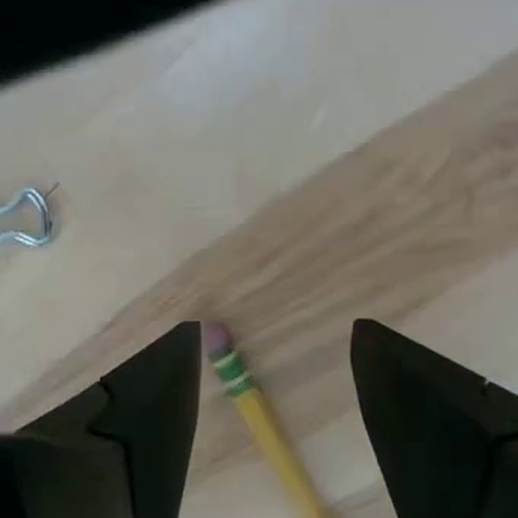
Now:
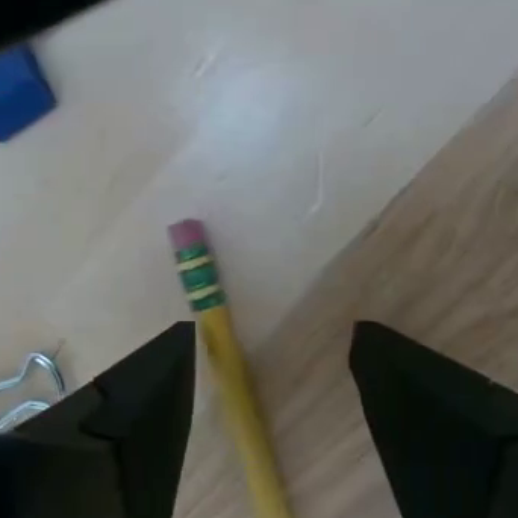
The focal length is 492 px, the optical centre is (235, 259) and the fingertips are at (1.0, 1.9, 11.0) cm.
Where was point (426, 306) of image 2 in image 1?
[380, 224]
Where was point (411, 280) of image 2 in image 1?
[375, 202]
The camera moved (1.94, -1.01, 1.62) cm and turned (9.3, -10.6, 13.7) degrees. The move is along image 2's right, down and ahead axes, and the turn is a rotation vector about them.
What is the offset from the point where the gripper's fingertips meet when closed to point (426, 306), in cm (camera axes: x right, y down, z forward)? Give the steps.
Same point in image 1: (380, 224)
Lens distortion: small
With the camera's turn undone = (380, 224) rotated by (-9.3, 10.6, -13.7) degrees = (480, 257)
Parallax in x = 480 − 426 = 54 px
Pixels from centre = 480 − 235 = 245 px
Depth = (focal length × move right − pixels from centre × move ahead) / parallax = (492 × 1.94 − 245 × 1.62) / 54 = (954.48 − 396.9) / 54 = 557.58 / 54 = 10.3 cm
Right of the camera = (x − centre x) × depth / focal length = (426 − 235) × 10.3 / 492 = 4.0 cm
Down from the camera = (y − centre y) × depth / focal length = (306 − 259) × 10.3 / 492 = 1.0 cm
Offset = (right, down, depth) − fingertips = (4.0, 1.0, 10.3) − (1.0, 1.9, 11.0) = (3.0, -0.9, -0.7) cm
Would the fingertips close on that exact spot? maybe
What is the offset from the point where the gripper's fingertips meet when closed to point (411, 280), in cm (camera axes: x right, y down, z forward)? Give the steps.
Same point in image 1: (375, 202)
Lens distortion: small
With the camera's turn undone = (375, 202) rotated by (-9.3, 10.6, -13.7) degrees = (468, 236)
Parallax in x = 468 − 411 = 57 px
Pixels from centre = 468 − 235 = 233 px
Depth = (focal length × move right − pixels from centre × move ahead) / parallax = (492 × 1.94 − 233 × 1.62) / 57 = (954.48 − 377.46) / 57 = 577.02 / 57 = 10.1 cm
Right of the camera = (x − centre x) × depth / focal length = (411 − 235) × 10.1 / 492 = 3.6 cm
Down from the camera = (y − centre y) × depth / focal length = (280 − 259) × 10.1 / 492 = 0.4 cm
Offset = (right, down, depth) − fingertips = (3.6, 0.4, 10.1) − (1.0, 1.9, 11.0) = (2.6, -1.5, -0.9) cm
Would the fingertips close on that exact spot? maybe
